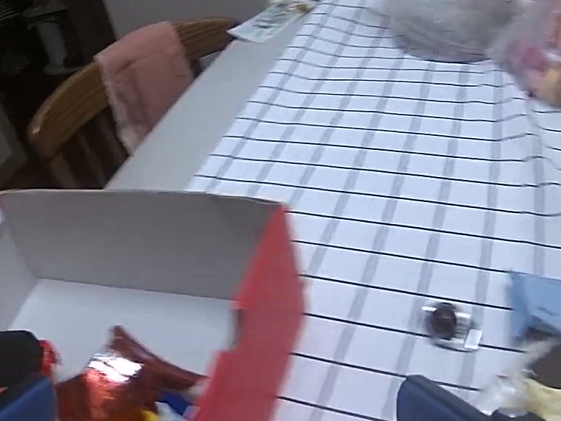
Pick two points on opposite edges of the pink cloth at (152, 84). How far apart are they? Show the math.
Actual size ≈ 15.4 cm
Endpoints: (108, 99), (191, 71)
Size in pixels = √((191 - 108)² + (99 - 71)²) = 88 px
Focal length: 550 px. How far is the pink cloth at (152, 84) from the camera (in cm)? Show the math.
Distance from the camera = focal length × actual size / size in pixels = 550 × 15.4 / 88 = 96.2 cm
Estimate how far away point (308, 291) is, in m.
0.443
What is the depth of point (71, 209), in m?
0.444
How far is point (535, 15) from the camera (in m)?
0.527
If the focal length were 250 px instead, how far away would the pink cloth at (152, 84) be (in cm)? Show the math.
Distance from the camera = focal length × actual size / size in pixels = 250 × 15.4 / 88 = 43.8 cm
